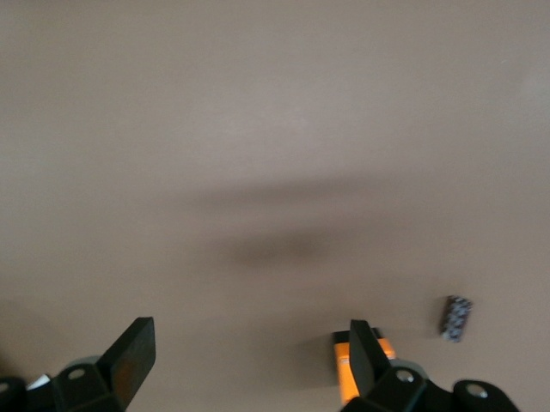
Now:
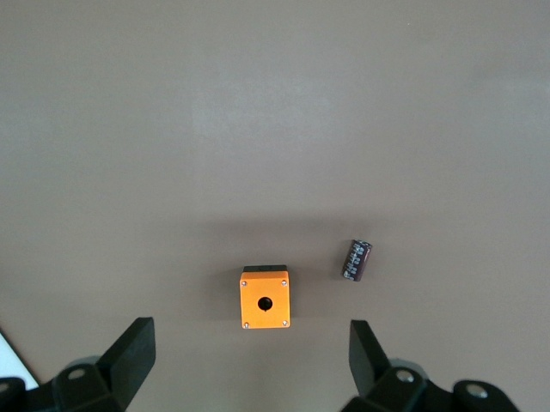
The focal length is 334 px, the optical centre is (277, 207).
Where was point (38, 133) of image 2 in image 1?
[107, 212]
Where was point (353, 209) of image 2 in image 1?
[448, 265]
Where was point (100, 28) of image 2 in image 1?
[167, 97]
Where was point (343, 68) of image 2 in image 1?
[432, 117]
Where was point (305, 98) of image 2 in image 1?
[392, 152]
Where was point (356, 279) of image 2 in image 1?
[458, 341]
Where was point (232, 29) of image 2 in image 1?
[309, 86]
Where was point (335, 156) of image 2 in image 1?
[427, 211]
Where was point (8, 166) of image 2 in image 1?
[78, 248]
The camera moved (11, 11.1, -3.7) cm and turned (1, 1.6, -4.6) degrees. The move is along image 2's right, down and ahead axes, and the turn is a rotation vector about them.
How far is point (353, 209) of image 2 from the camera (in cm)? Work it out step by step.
Same point in image 1: (448, 265)
Lens distortion: small
Corrected for the turn = (448, 265) rotated by (-1, -1.6, 4.6) degrees = (432, 283)
Shift in x = 432 - 353 = 79 px
Pixels from centre = 432 - 277 = 155 px
Depth = (focal length × move right - pixels from centre × move ahead) / shift = (334 × 11 - 155 × (-3.7)) / 79 = (3674 - (-573.5)) / 79 = 4247.5 / 79 = 53.8 cm
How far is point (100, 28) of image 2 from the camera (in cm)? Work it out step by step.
Same point in image 1: (167, 97)
Lens distortion: small
Corrected for the turn = (167, 97) rotated by (-1, -1.6, 4.6) degrees = (166, 94)
Shift in x = 166 - 100 = 66 px
Pixels from centre = 166 - 277 = -111 px
Depth = (focal length × move right - pixels from centre × move ahead) / shift = (334 × 11 - (-111) × (-3.7)) / 66 = (3674 - 410.7) / 66 = 3263.3 / 66 = 49.4 cm
